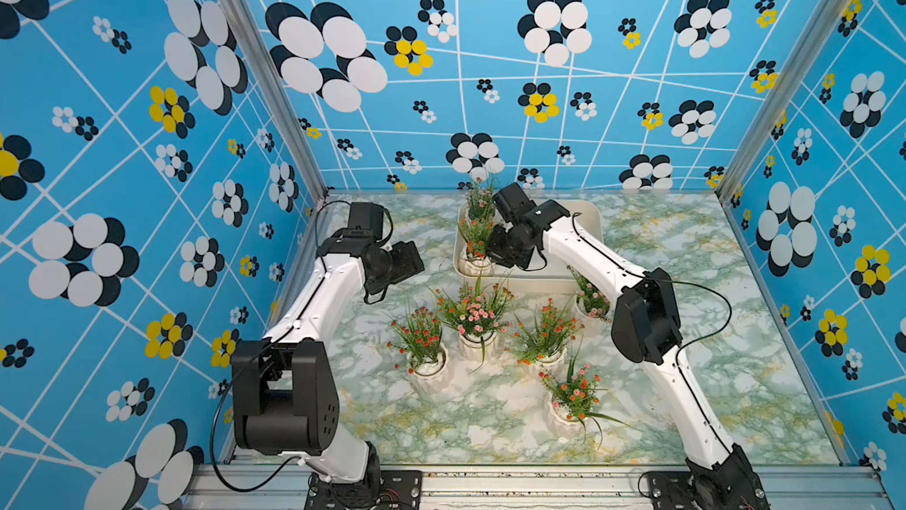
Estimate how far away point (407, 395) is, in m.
0.870
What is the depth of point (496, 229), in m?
0.906
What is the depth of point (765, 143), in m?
1.087
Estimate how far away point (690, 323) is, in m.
0.968
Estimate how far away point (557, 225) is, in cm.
72.4
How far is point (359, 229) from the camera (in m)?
0.702
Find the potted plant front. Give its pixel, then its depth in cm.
(574, 398), 70.7 cm
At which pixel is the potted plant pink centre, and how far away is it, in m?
(475, 314), 0.808 m
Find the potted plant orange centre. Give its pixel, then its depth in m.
(545, 343), 0.820 m
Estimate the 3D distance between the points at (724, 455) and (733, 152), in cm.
81.0
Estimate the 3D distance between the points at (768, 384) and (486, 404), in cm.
58.7
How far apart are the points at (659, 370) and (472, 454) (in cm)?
39.6
